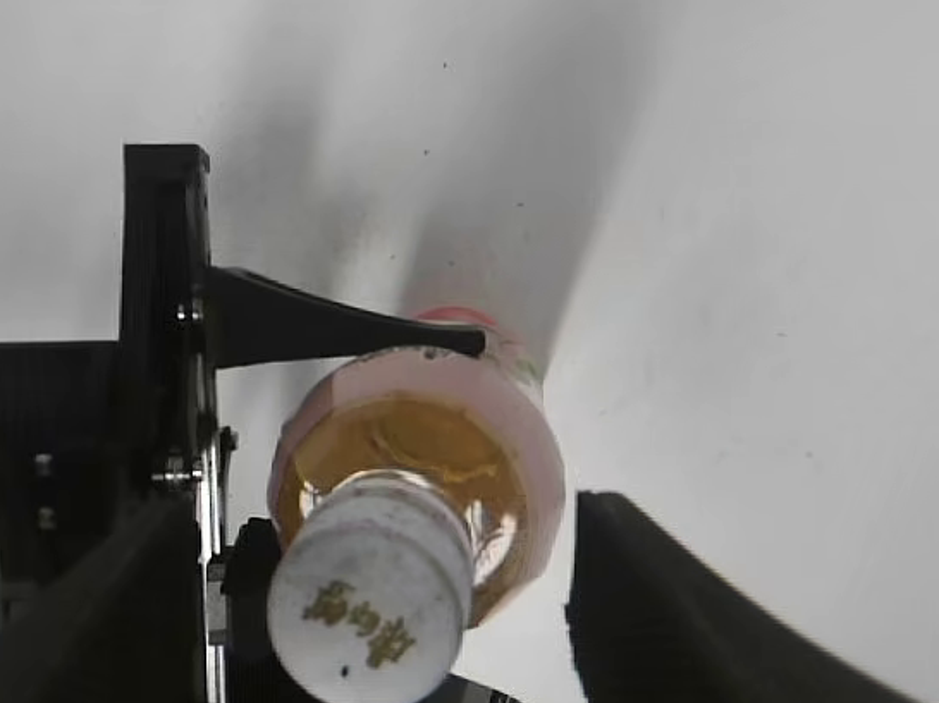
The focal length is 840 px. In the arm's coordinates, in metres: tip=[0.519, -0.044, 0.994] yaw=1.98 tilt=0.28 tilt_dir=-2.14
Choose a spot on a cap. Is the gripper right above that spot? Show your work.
Cap: pixel (368, 592)
Going straight down, the gripper lands at: (384, 558)
Gap right in the picture ≈ -0.002 m
Gap up in the picture ≈ -0.004 m
Picture right, in the arm's axes = (cos(yaw), sin(yaw)) = (cos(1.98), sin(1.98)) = (-0.398, 0.917)
Picture up, in the arm's axes = (-sin(yaw), cos(yaw)) = (-0.917, -0.398)
Move = gap right × picture right + gap up × picture up = -0.002 × (-0.398, 0.917) + (-0.004) × (-0.917, -0.398) = (0.004, 0.000) m
New position = tip + move = (0.519, -0.044) + (0.004, 0.000) = (0.523, -0.044) m
Length of the move = √(0.004² + 0.000²) = 0.004 m
Lined up (within 0.02 m)? 0.004 < 0.02, so yes
